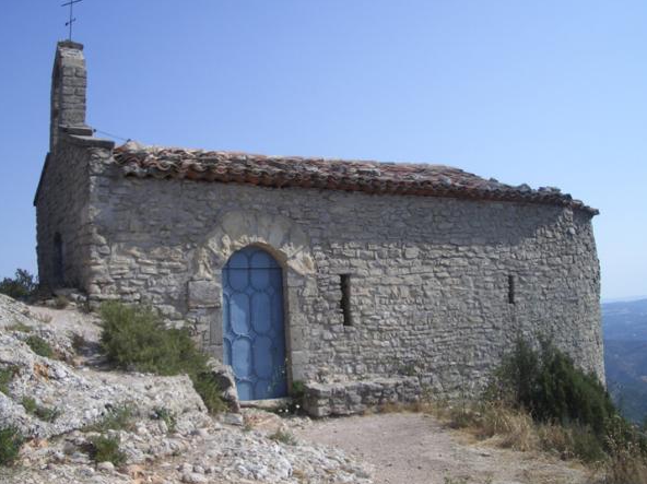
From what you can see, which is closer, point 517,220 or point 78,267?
point 78,267

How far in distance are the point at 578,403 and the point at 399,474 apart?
3.77 m

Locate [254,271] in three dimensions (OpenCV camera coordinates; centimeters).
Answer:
(-99, 42, 892)

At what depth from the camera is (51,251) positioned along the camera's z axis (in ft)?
34.4

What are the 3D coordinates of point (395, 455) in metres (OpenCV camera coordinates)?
(0.76, 2.25, 6.64)

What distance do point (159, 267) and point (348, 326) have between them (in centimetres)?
290

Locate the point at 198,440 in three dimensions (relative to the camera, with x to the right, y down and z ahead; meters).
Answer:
(-1.11, 1.76, 5.55)

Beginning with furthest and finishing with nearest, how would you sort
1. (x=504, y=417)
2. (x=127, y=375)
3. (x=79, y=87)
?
(x=79, y=87), (x=504, y=417), (x=127, y=375)

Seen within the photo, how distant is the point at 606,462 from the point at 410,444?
79.9 inches

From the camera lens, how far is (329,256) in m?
9.27

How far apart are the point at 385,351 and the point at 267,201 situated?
2874 millimetres

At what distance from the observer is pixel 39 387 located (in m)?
5.18

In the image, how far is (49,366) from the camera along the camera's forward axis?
5.57 meters

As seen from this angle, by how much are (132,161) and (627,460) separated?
6.48 meters

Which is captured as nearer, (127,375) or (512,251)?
(127,375)

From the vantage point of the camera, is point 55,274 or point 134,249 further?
point 55,274

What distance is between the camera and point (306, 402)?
8.61 meters

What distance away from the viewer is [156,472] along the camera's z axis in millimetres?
4759

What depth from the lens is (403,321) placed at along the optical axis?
973cm

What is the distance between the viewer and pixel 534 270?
1131 centimetres

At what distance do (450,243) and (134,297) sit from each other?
16.7ft

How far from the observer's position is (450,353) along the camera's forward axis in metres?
10.1

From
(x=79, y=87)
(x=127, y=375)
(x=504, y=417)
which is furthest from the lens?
(x=79, y=87)
